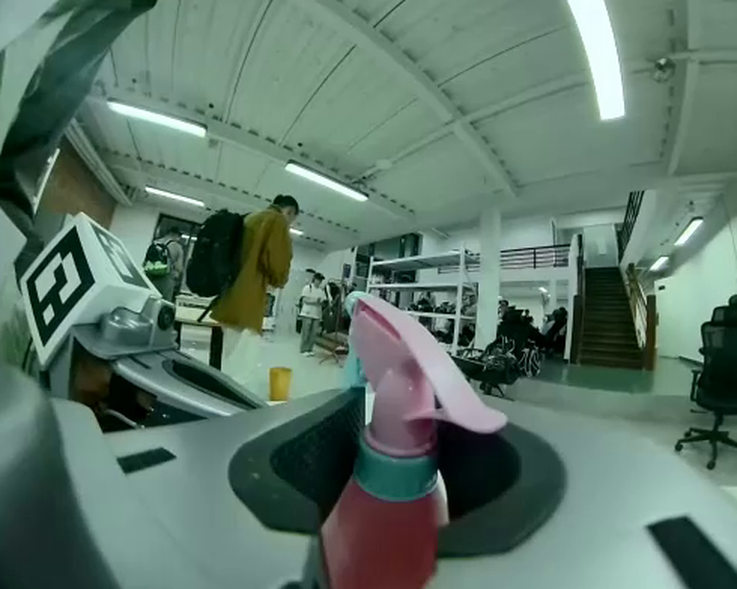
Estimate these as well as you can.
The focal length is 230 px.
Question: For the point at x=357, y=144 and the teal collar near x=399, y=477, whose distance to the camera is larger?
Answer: The point at x=357, y=144

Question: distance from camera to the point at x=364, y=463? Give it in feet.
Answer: About 0.3 ft

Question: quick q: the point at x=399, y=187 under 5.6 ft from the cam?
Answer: No

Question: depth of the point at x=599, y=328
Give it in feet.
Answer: About 9.7 ft

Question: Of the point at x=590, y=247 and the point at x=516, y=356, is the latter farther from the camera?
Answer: No

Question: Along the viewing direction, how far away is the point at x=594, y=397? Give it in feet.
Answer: About 5.5 ft

